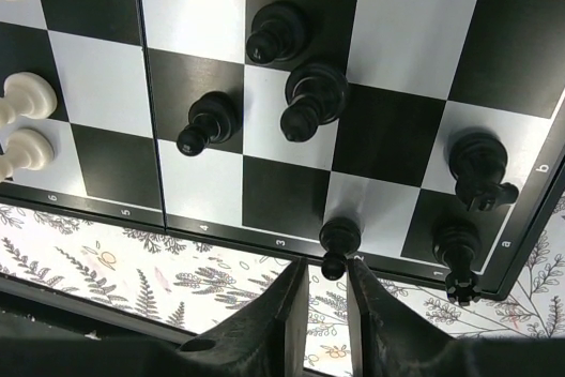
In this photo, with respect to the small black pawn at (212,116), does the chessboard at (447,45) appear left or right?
Right.
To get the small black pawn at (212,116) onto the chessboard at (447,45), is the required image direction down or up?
Up.
